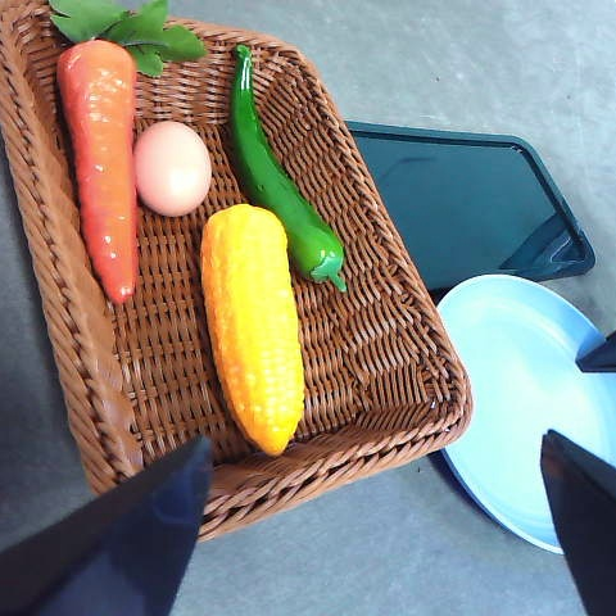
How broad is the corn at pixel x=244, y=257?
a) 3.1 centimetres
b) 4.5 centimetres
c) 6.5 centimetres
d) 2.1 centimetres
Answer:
b)
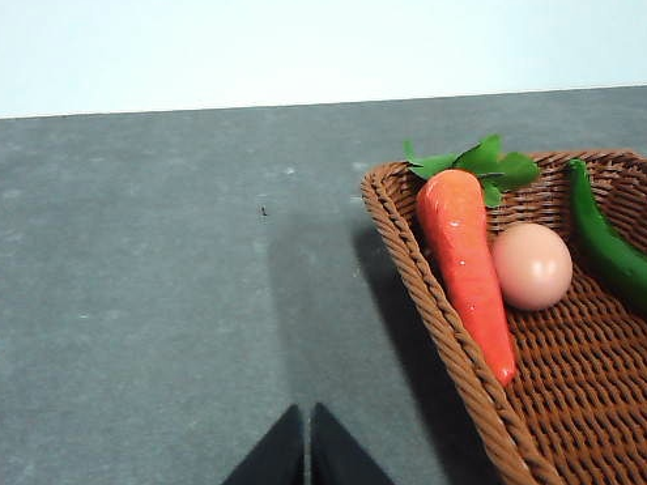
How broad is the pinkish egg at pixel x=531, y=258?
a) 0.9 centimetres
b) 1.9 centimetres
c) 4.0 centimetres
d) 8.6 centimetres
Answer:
c)
